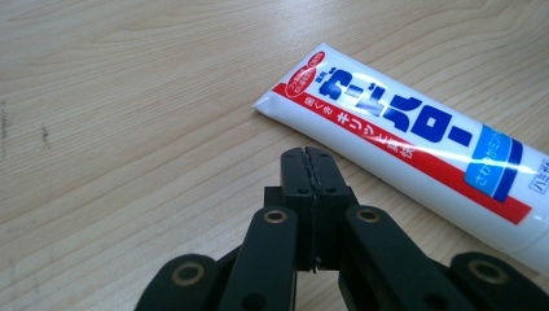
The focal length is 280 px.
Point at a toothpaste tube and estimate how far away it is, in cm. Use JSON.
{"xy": [473, 174], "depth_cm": 10.2}
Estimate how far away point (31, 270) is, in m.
0.12
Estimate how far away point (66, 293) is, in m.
0.12
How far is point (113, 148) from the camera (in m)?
0.15
